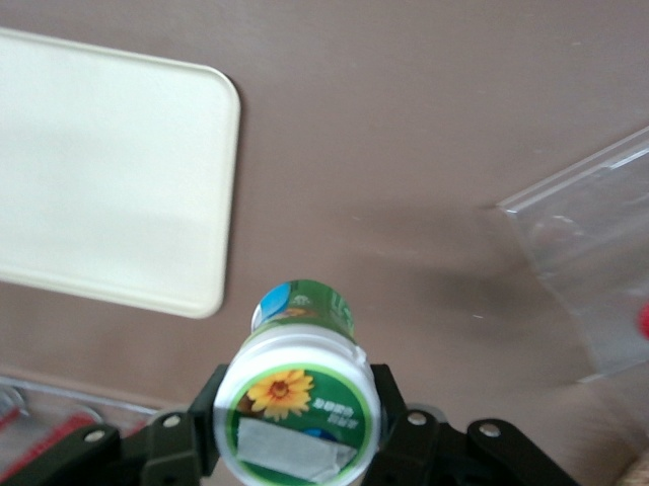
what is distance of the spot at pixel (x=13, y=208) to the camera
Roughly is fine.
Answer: Approximately 43 centimeters.
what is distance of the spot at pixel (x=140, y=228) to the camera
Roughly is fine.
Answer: Approximately 43 centimeters.
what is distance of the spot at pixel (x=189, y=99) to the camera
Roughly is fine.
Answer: Approximately 38 centimeters.
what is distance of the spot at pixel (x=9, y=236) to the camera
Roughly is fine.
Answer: Approximately 44 centimeters.
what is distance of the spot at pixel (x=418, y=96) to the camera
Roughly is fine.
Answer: Approximately 37 centimeters.
